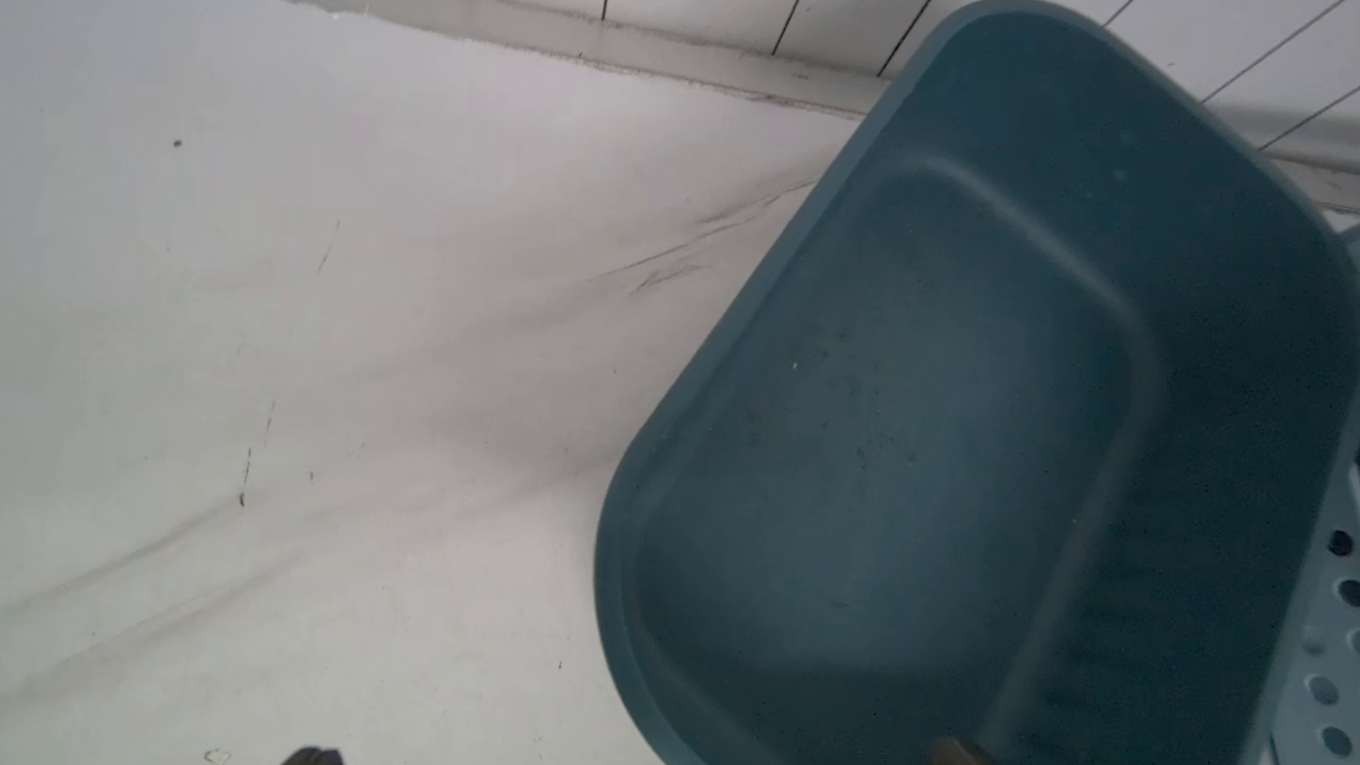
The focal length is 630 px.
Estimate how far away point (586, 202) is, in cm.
22.7
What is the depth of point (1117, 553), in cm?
21.7
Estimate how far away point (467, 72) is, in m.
0.231
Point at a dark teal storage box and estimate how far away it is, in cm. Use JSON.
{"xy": [966, 491], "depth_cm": 22.6}
